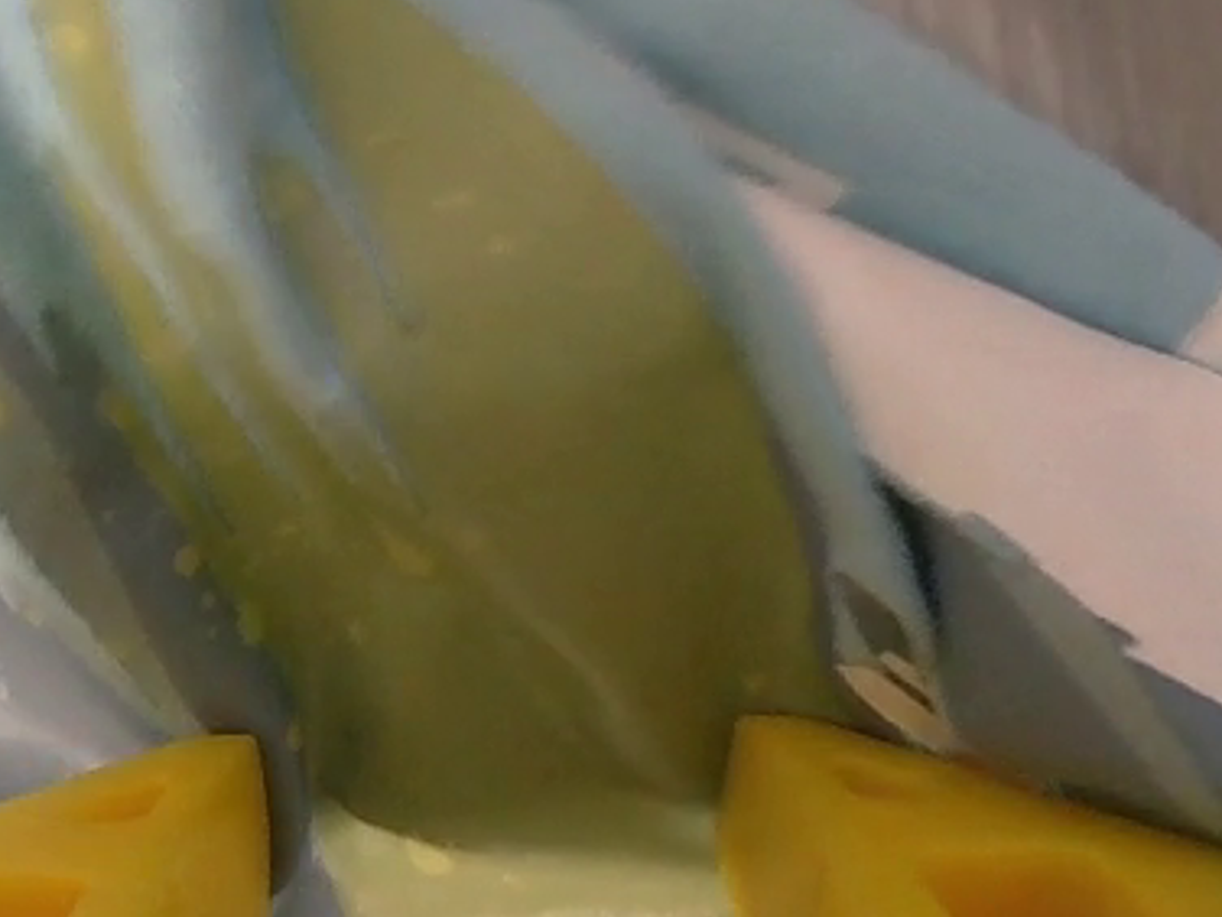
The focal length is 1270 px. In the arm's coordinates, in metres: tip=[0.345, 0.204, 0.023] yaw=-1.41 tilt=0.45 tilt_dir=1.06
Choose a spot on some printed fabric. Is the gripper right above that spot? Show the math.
Printed fabric: at (482, 408)
Spot straight below the gripper: (508, 774)
Gap right in the image: about 0.000 m
Gap up in the image: about 0.028 m
Image right, in the arm's axes = (cos(yaw), sin(yaw)) = (cos(-1.41), sin(-1.41)) = (0.160, -0.987)
Image up, in the arm's axes = (-sin(yaw), cos(yaw)) = (0.987, 0.160)
Move = gap right * image right + gap up * image up = 0.000 * (0.160, -0.987) + 0.028 * (0.987, 0.160) = (0.028, 0.004) m
Goal = tip + move = (0.345, 0.204) + (0.028, 0.004) = (0.373, 0.208) m
Distance to move = sqrt(0.028^2 + 0.004^2) = 0.028 m
Lined up (within 0.02 m)? 0.028 >= 0.02, so no
